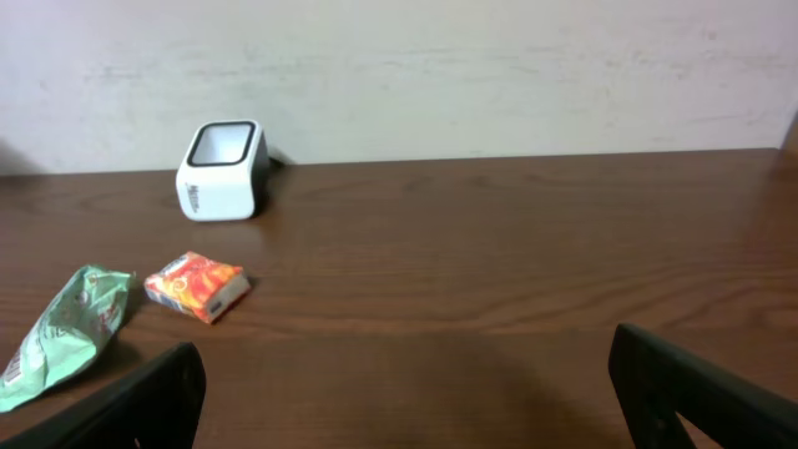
Question: Need the left-right offset of the green packet at column 76, row 326 wrt the fingertips.
a. 23.2 cm to the left
b. 23.2 cm to the right
Answer: a. 23.2 cm to the left

Question: What's the forward offset of the green packet at column 76, row 326 from the fingertips along the tool axis?
a. 32.2 cm
b. 7.9 cm
c. 16.0 cm
d. 64.9 cm
Answer: c. 16.0 cm

